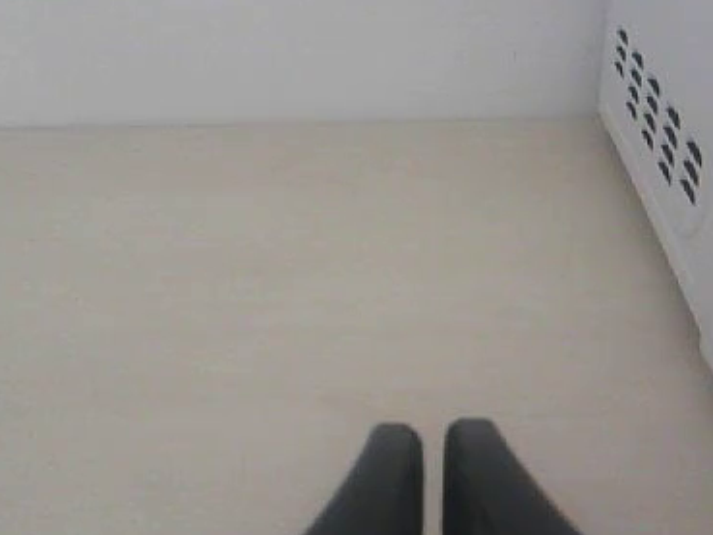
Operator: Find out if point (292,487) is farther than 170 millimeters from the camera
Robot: Yes
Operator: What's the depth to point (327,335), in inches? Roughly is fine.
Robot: Approximately 18 inches
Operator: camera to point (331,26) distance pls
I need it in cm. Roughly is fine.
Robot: Approximately 65 centimeters
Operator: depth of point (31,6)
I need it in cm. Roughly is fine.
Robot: Approximately 64 centimeters
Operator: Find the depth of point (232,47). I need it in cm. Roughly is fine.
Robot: Approximately 66 centimeters
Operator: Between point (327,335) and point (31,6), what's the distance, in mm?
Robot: Approximately 332 millimeters
